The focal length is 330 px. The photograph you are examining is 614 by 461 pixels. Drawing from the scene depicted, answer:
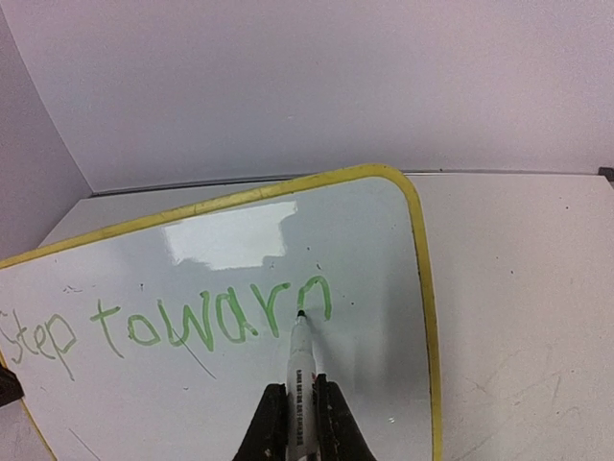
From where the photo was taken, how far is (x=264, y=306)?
0.471 feet

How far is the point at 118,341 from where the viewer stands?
152 mm

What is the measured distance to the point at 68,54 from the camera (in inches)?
19.68

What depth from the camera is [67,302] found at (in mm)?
151

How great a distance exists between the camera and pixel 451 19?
330mm

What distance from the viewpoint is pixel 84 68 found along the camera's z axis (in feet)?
1.700

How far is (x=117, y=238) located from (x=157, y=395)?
88 millimetres

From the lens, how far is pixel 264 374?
149mm

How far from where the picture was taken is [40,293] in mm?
151

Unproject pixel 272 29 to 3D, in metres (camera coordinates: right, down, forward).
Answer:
(-0.037, -0.281, 0.406)

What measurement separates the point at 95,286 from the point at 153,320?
0.121ft

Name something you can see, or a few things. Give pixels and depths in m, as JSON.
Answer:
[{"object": "white marker", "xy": [299, 356], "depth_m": 0.110}]

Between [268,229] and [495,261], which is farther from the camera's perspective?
[495,261]

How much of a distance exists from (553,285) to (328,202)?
0.934 ft

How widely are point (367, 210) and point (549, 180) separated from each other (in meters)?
0.413

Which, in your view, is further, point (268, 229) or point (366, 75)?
point (366, 75)

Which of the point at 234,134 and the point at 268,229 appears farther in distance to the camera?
the point at 234,134

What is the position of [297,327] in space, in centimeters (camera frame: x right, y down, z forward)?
(0.0, 4.3, 14.1)
